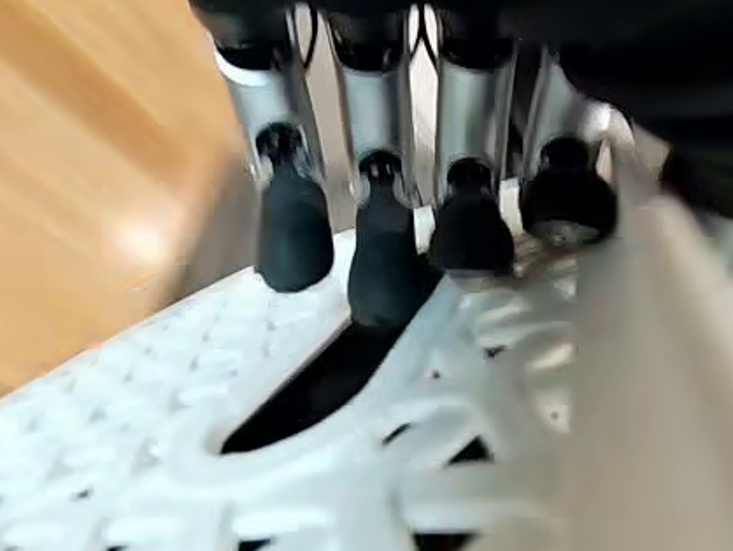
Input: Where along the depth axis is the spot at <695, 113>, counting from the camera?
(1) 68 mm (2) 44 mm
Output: 1
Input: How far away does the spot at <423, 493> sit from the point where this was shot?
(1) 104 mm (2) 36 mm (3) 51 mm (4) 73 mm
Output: 4
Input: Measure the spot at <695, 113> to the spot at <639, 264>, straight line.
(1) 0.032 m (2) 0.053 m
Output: 2
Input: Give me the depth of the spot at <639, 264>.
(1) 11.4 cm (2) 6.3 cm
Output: 1
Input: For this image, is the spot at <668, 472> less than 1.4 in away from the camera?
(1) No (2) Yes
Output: 1
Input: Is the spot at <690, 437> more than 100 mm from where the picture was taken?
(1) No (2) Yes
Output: 1
